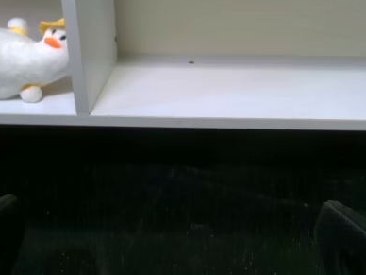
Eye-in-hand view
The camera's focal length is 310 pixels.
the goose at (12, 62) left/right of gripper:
left
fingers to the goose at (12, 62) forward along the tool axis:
22.5 centimetres
